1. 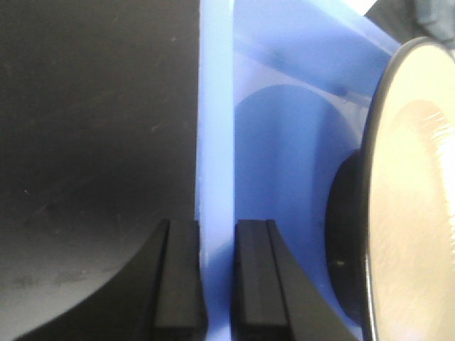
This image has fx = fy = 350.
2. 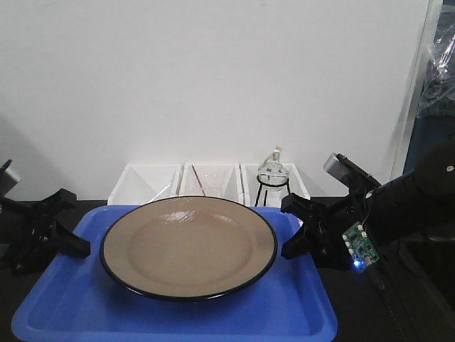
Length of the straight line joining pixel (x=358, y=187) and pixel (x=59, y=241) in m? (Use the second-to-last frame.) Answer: 0.241 metres
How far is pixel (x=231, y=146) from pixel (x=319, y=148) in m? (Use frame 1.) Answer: 0.130 metres
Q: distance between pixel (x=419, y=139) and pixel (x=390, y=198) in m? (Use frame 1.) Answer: 0.054 metres
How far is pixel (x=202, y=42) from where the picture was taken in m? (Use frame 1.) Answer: 0.122 metres
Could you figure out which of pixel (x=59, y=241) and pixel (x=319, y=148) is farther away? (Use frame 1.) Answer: Pixel (x=59, y=241)
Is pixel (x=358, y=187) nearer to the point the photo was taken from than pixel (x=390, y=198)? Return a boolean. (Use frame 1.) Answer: True
